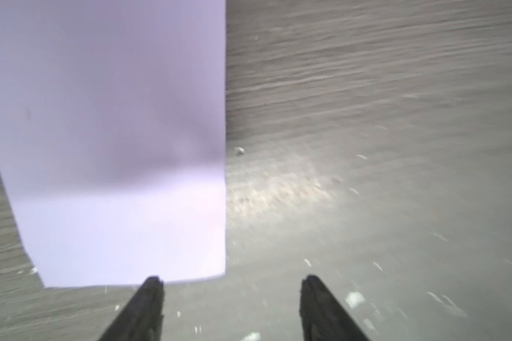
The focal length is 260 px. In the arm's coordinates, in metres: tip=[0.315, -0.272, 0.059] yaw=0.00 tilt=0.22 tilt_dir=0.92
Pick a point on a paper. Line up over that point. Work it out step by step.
Paper: pixel (84, 11)
Spot straight below the gripper: (213, 218)
Gap right in the picture ≈ -0.051 m
Gap up in the picture ≈ 0.094 m
Picture right, in the arm's axes = (cos(yaw), sin(yaw)) = (cos(0.00), sin(0.00)) = (1.000, 0.000)
Picture up, in the arm's axes = (-sin(yaw), cos(yaw)) = (0.000, 1.000)
Move = gap right * picture right + gap up * picture up = -0.051 * (1.000, 0.000) + 0.094 * (0.000, 1.000) = (-0.051, 0.094) m
New position = tip + move = (0.315, -0.272) + (-0.051, 0.094) = (0.264, -0.178) m
Length of the move = sqrt((-0.051)^2 + 0.094^2) = 0.107 m
Lined up already (within 0.02 m)? 0.107 >= 0.02, so no
